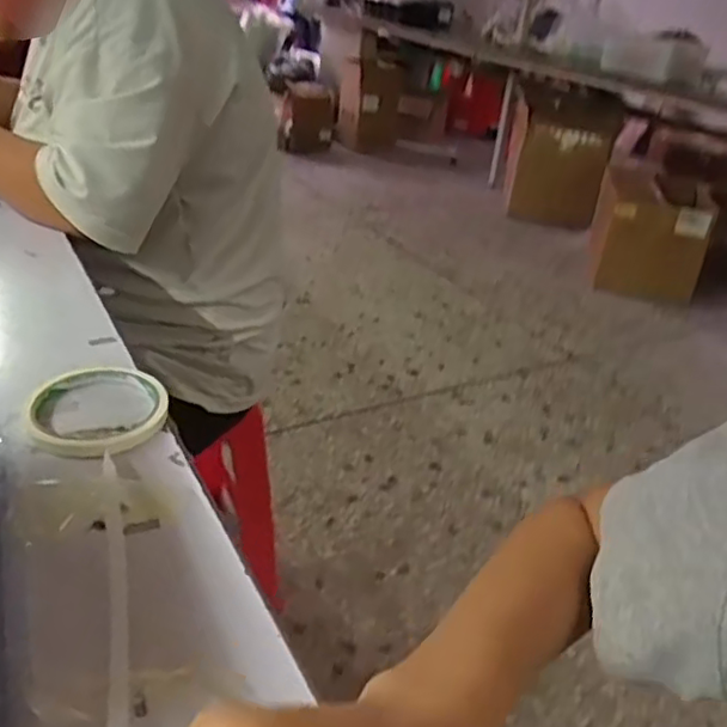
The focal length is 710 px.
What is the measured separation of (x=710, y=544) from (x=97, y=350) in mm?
436

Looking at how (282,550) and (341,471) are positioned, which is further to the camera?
(341,471)

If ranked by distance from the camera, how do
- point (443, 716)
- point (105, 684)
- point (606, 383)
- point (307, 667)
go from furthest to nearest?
point (606, 383)
point (307, 667)
point (105, 684)
point (443, 716)

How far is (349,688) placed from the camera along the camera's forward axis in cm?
116.9

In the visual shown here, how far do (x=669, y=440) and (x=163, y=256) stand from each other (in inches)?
54.09

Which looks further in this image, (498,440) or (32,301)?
(498,440)

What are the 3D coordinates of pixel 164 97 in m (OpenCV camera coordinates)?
(-0.196, -0.262, 0.699)

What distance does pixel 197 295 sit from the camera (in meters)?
0.852

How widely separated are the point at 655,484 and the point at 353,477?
4.114 feet

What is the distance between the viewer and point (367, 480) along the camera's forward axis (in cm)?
156.1

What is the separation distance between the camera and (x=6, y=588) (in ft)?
1.100

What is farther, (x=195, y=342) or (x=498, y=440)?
(x=498, y=440)

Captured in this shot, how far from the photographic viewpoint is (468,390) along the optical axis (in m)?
1.881

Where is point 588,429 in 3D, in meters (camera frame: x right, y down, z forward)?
(0.569, 0.168, 1.794)

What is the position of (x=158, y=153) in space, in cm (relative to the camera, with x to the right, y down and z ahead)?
(-20.5, -21.0, 70.9)

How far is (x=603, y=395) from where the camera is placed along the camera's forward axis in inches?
76.74

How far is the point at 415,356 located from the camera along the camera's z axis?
2.000 metres

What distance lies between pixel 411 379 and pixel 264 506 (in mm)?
821

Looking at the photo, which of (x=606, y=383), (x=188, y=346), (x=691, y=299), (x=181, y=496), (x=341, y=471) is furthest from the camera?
(x=691, y=299)

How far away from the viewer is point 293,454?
5.328 ft

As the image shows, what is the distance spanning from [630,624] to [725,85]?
2428 mm

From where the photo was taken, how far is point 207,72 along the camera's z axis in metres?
0.768

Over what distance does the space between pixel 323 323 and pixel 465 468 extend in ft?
2.363
